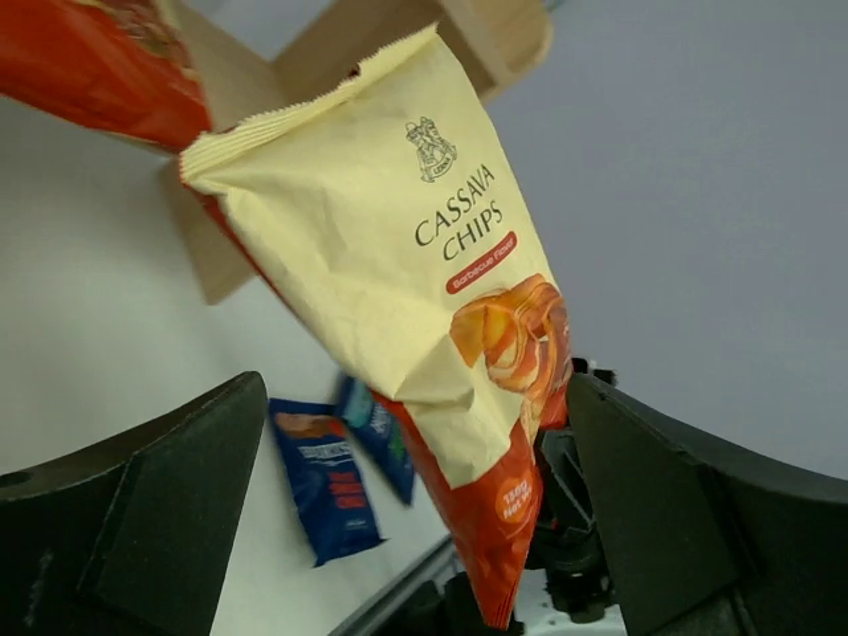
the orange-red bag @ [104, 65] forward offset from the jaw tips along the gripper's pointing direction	0.213 metres.
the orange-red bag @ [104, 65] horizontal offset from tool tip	Left by 0.180 metres.
